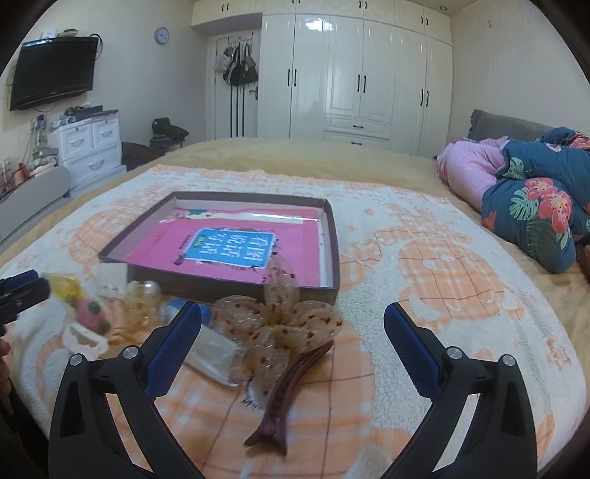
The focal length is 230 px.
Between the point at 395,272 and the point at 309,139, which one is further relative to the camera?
the point at 309,139

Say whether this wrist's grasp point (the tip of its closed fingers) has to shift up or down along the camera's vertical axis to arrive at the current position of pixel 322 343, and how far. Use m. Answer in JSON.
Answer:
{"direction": "down", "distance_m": 0.037}

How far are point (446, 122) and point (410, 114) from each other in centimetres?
51.7

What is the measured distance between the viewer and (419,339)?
2.87 inches

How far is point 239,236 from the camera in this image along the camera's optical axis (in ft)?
1.095

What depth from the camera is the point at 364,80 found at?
2.003 metres

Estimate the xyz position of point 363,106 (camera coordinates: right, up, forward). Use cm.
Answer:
(80.3, 155.4, 217.5)

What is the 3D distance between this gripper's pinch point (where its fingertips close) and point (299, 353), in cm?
5.0

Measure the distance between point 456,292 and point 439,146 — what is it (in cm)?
282.4

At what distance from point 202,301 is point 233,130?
3352mm

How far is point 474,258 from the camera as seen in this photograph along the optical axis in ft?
1.007

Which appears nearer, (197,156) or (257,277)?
(257,277)

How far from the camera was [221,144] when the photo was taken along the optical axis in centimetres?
126.0

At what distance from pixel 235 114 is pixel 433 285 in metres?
3.390

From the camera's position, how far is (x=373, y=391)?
14.2 cm

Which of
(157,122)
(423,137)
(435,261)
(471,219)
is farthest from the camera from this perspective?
(423,137)

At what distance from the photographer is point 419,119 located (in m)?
2.100

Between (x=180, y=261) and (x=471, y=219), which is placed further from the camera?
(x=471, y=219)

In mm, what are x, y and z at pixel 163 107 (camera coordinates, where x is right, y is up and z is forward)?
(-1481, 1539, 1941)

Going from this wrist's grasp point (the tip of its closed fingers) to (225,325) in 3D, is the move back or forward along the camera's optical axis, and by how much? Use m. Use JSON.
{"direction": "forward", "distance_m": 0.038}

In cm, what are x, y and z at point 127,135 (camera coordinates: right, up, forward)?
(-158.6, 102.9, 156.0)

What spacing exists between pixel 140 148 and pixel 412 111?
2817 millimetres

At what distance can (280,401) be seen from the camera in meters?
0.117

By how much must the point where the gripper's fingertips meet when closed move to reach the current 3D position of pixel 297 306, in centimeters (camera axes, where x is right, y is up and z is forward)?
(0.2, -1.4, 4.3)

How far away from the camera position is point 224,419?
119mm

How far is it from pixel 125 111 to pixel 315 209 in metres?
2.237

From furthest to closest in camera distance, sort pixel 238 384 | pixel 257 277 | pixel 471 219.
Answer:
pixel 471 219 > pixel 257 277 > pixel 238 384
